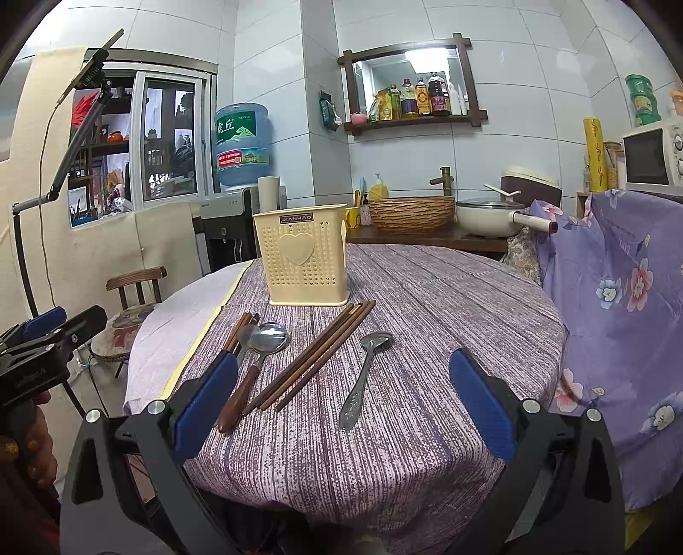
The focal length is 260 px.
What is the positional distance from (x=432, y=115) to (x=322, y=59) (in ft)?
2.19

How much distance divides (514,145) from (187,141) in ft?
5.43

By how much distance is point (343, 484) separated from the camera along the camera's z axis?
13.2cm

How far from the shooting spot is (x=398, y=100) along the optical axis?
1113 mm

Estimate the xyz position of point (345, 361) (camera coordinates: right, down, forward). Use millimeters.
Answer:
(4, 92, 272)

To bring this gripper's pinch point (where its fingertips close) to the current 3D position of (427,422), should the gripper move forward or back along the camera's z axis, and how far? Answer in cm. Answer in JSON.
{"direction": "forward", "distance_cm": 4.8}

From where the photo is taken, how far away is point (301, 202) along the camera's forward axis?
1.17 metres

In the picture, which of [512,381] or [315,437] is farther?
[512,381]

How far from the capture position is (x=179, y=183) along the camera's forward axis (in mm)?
1050

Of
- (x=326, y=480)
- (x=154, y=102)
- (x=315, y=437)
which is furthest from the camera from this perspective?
(x=154, y=102)

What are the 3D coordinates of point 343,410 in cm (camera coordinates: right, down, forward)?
(0.2, 11.4, 20.1)

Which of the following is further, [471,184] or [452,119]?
[471,184]

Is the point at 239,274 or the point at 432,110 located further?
the point at 432,110

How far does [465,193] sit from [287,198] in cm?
88.6

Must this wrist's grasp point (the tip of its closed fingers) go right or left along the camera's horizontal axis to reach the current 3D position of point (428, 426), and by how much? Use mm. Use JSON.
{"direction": "right", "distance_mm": 66}

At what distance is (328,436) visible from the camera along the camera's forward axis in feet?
0.57

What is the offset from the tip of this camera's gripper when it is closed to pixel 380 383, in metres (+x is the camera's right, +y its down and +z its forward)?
(0.036, 0.065, 0.103)

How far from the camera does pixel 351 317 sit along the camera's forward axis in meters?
0.36

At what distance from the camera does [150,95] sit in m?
0.76

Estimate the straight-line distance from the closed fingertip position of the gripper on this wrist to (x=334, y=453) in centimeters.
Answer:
9.5

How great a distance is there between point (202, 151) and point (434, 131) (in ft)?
3.92

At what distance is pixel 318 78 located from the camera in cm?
104.8

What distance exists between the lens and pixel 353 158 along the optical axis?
4.584ft

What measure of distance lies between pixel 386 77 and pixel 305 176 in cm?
78.4

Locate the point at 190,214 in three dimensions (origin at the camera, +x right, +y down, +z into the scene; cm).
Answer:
(-71.5, -28.7, 107.0)

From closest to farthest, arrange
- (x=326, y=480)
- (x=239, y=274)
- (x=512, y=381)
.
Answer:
(x=326, y=480), (x=512, y=381), (x=239, y=274)

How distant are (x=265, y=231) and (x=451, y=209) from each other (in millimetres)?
833
